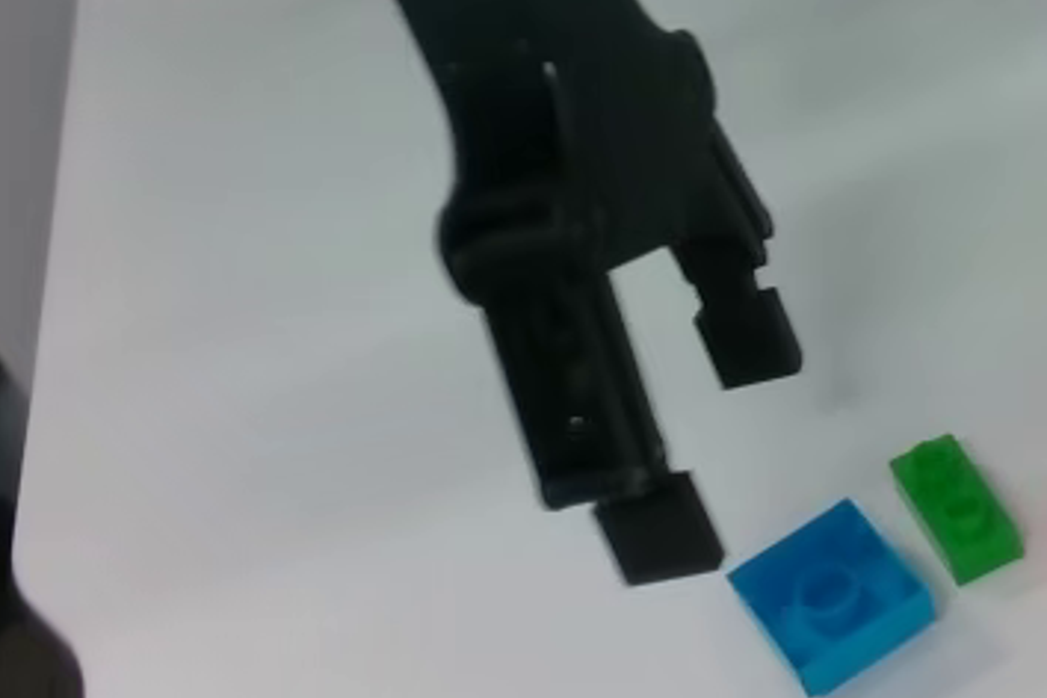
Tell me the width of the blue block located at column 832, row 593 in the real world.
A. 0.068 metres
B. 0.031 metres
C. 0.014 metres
B.
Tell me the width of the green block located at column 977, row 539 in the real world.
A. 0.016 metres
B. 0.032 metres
A.
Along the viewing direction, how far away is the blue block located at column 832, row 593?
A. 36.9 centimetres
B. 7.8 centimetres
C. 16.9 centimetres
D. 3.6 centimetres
A.
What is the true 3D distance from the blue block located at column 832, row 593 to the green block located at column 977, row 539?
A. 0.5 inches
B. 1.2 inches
B.
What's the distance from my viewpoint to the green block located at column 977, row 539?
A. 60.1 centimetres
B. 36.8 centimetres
B.
